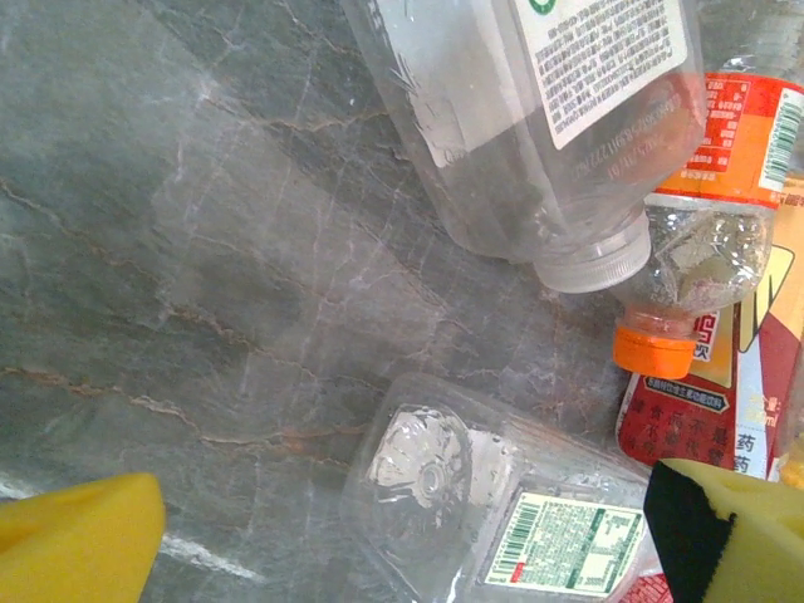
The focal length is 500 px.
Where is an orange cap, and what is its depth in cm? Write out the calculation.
Location: (641, 352)
Endpoints: (648, 374), (656, 337)
Size in pixels = √((656 - 648)² + (374 - 337)²) = 38 px
Physical size ≈ 1.6 cm
Distance = focal length · physical size / size in pixels = 500 · 1.6 / 38 = 21.1 cm
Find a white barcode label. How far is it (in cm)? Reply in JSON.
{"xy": [771, 172], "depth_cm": 17.0}
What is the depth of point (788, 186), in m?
0.20
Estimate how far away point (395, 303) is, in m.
0.17
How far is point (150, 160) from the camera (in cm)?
12.5
